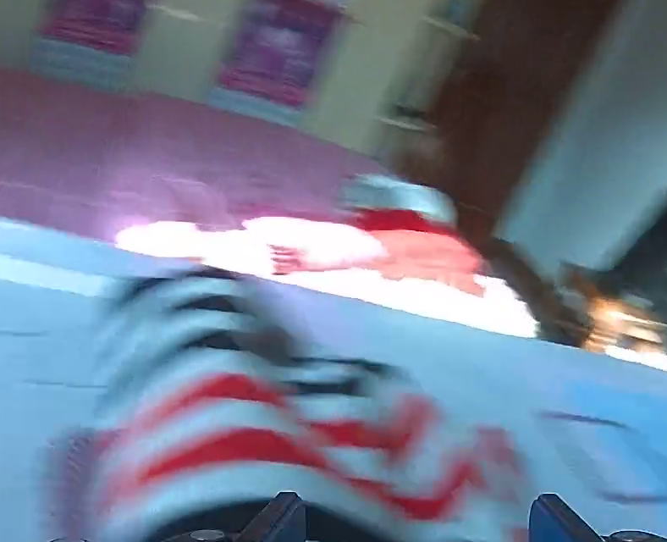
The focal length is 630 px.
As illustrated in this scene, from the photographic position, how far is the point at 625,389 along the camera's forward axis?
70.2 centimetres

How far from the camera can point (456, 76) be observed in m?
3.237

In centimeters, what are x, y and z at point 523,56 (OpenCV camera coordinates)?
(99.4, -119.8, 325.4)

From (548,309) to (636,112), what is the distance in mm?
1182

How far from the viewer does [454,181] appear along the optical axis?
3.552 m

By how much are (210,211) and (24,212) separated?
1.261 feet

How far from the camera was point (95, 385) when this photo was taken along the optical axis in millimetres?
372

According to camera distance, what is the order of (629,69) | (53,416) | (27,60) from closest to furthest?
(53,416) < (27,60) < (629,69)

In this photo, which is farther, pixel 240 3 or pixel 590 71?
pixel 590 71

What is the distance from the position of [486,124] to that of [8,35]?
246.9cm

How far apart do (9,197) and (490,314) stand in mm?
1053

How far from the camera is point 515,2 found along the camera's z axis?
3076 mm

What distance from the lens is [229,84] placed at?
254.1 centimetres

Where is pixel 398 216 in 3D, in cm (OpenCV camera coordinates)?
(16.5, -14.2, 165.4)

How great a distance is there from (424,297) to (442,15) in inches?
80.93

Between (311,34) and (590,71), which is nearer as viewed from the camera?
(311,34)

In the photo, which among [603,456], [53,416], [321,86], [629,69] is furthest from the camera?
[629,69]

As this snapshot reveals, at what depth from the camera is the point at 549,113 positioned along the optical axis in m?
3.475

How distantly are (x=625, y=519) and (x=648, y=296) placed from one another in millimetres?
2400

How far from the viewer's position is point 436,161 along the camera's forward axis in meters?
3.462

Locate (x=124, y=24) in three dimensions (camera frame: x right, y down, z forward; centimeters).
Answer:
(-83.6, -98.3, 230.0)

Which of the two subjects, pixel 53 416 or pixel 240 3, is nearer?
pixel 53 416

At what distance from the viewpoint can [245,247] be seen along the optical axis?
121.2 centimetres
